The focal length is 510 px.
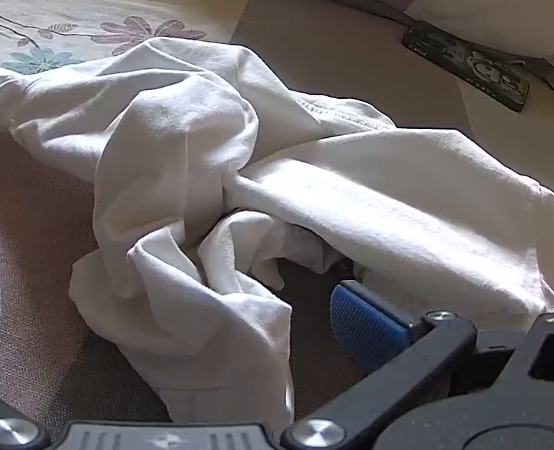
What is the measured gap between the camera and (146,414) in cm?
21.5

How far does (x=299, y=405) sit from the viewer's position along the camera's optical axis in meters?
0.236

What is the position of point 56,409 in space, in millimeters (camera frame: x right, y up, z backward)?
(-93, -84, -204)

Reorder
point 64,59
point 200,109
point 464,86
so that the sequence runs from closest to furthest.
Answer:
1. point 200,109
2. point 64,59
3. point 464,86

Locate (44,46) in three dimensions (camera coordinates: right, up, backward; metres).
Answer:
(-0.203, 0.158, -0.407)

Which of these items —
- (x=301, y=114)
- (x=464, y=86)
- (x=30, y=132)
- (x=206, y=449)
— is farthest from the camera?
(x=464, y=86)

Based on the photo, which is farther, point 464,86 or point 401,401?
point 464,86

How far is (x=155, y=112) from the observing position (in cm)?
22.7

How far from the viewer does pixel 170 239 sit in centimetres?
20.3

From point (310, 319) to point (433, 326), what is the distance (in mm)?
180

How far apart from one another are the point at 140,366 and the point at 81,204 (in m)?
0.118

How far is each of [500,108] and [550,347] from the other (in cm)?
49.0

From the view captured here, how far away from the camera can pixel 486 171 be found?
0.286 m

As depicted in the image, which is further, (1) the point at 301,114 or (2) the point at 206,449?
(1) the point at 301,114

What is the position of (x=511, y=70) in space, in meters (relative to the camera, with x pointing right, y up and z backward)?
(0.296, 0.175, -0.573)

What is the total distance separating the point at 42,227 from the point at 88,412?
11.3cm

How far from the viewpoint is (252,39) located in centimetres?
48.4

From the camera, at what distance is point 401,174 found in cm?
29.0

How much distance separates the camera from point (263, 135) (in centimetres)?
31.0

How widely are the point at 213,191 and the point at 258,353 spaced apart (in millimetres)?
85

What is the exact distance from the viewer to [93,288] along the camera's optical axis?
0.229 m

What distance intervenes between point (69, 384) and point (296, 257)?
0.127m
